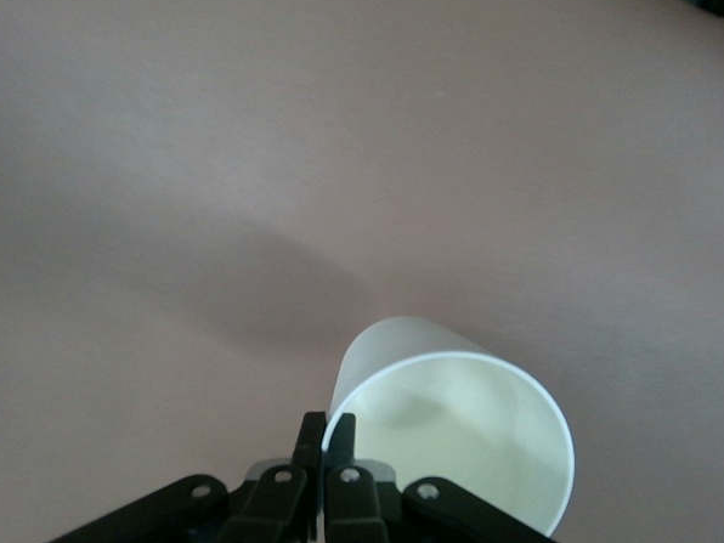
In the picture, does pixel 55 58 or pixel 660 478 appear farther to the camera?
pixel 660 478

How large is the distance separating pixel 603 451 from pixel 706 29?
263 millimetres

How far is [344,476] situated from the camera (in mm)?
117

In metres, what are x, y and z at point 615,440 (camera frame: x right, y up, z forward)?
(0.163, -0.109, 0.301)

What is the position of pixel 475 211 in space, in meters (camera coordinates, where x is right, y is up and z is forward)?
(0.069, 0.036, 0.289)

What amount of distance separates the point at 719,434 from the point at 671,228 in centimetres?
13.7

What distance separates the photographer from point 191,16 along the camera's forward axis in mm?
279

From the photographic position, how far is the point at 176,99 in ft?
0.93

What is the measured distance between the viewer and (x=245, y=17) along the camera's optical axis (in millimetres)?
279

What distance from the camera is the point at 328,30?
27.9 centimetres

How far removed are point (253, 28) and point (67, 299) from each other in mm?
203

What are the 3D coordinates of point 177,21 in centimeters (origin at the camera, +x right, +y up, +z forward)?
(-11.0, 14.9, 27.9)

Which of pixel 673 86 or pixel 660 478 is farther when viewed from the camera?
pixel 660 478

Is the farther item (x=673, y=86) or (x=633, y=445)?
(x=633, y=445)

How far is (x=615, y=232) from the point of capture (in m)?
0.29

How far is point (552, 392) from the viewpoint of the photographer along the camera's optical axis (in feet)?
0.98

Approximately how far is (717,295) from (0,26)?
1.528 feet

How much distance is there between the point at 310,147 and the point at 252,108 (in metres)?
0.04

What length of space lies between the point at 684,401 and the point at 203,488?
310mm

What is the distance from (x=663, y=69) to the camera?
0.28m

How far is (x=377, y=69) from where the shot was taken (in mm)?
281
